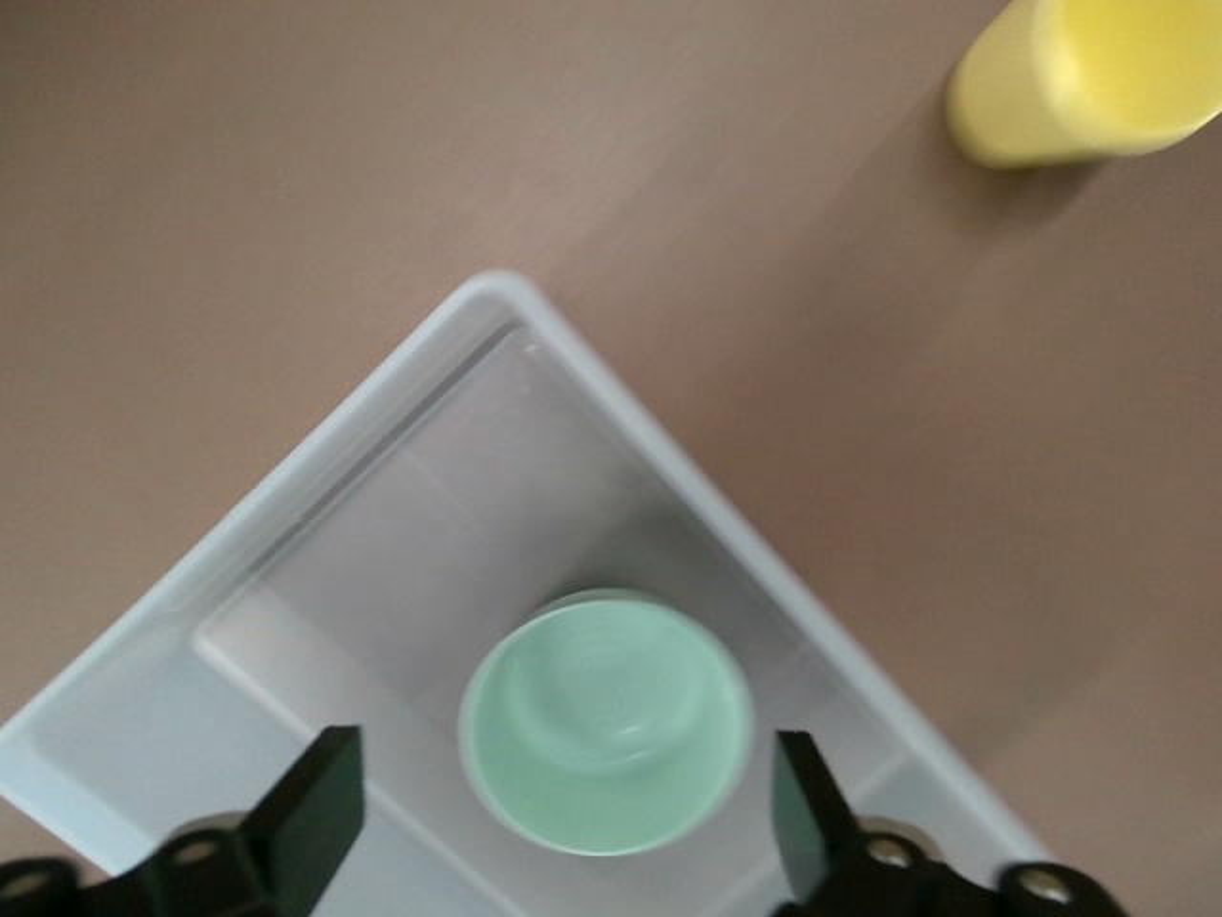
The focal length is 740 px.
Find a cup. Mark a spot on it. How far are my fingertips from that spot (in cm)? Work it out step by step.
Where the fingertips would meet: at (570, 746), depth: about 16.4 cm
Cup: at (604, 721), depth: about 36.5 cm
Forward = object depth - fingertip depth = 36.5 - 16.4 = 20.1 cm
Right of the fingertips: about 0.4 cm
Down from the fingertips: about 6.3 cm
Straight-line distance = sqrt(forward^2 + right^2 + down^2) = sqrt(20.1^2 + 0.4^2 + 6.3^2) = 21.1 cm
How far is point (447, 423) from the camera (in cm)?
32.8
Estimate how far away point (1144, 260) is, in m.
0.33
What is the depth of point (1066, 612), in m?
0.37
